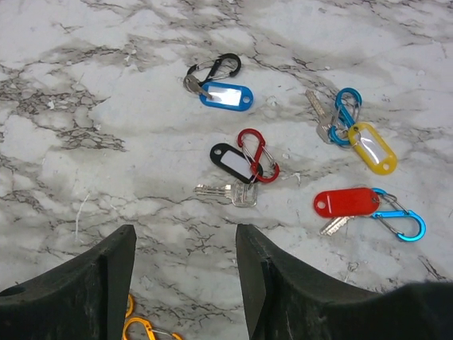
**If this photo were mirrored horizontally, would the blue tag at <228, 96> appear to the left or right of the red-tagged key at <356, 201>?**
right

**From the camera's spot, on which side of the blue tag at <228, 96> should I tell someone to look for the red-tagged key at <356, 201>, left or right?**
right

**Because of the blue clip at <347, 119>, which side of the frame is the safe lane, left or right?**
left

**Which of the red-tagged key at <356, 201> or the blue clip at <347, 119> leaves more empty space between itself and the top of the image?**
the red-tagged key

